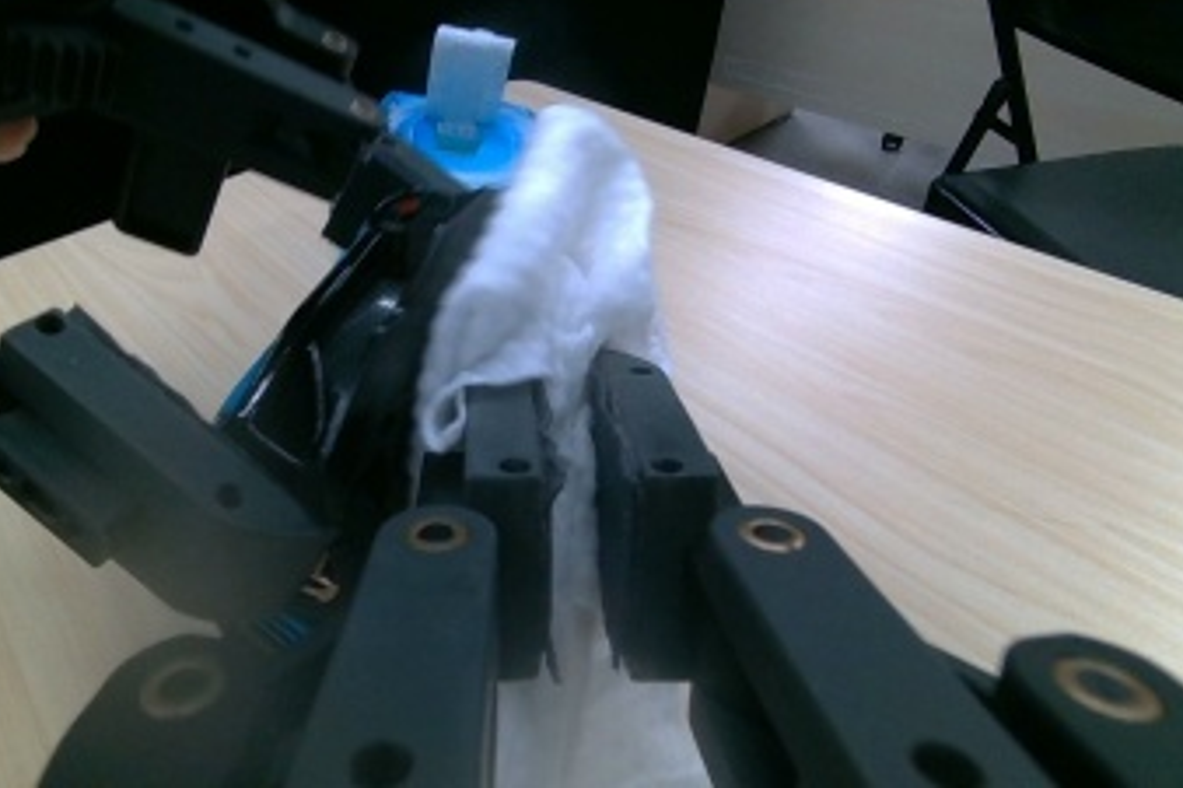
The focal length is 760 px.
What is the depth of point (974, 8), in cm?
132.6
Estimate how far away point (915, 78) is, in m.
1.45
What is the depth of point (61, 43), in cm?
12.0
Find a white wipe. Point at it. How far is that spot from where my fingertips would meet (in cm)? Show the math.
Where the fingertips would meet: at (556, 410), depth ≈ 11.2 cm
White wipe: at (463, 85), depth ≈ 37.0 cm
Forward = object depth - fingertip depth = 37.0 - 11.2 = 25.8 cm
Right of the fingertips ≈ -2.5 cm
Down from the fingertips ≈ -14.3 cm
Straight-line distance = √(forward² + right² + down²) = √(25.8² + (-2.5)² + (-14.3)²) = 29.6 cm
